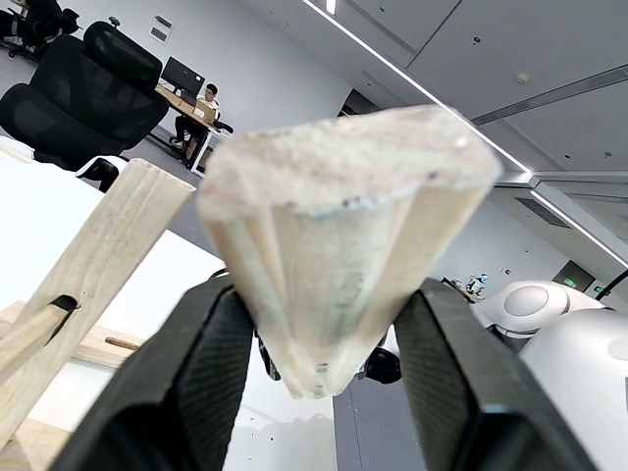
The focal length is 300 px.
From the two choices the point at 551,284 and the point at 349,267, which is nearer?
the point at 349,267

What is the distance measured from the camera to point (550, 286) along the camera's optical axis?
0.929ft

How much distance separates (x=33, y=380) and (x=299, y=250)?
225 mm

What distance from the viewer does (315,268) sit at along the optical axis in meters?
0.062

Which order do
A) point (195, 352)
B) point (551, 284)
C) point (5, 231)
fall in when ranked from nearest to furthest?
point (195, 352) → point (551, 284) → point (5, 231)

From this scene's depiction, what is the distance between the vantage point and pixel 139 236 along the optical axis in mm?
178

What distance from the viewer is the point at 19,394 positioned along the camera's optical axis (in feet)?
0.594

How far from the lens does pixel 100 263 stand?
0.573ft

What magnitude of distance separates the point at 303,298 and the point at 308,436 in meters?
0.402

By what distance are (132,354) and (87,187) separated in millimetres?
754

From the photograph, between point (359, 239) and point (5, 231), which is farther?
point (5, 231)

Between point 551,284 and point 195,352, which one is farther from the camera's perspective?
point 551,284

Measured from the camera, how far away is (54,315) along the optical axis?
0.165 meters

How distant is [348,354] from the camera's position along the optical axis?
0.097 m

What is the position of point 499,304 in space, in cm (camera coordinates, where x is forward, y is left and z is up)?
(30.2, -18.2, -4.9)

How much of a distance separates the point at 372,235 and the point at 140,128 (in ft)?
5.282

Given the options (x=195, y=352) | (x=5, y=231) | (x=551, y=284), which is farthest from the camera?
(x=5, y=231)

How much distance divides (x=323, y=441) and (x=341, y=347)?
1.264 ft

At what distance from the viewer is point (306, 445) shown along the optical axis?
0.383 m

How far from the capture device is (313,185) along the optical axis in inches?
2.22

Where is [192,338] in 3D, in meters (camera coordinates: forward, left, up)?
(0.060, 0.025, -0.016)

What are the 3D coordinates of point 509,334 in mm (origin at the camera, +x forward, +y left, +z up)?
(286, -182, -75)

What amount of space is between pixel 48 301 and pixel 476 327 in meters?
0.219
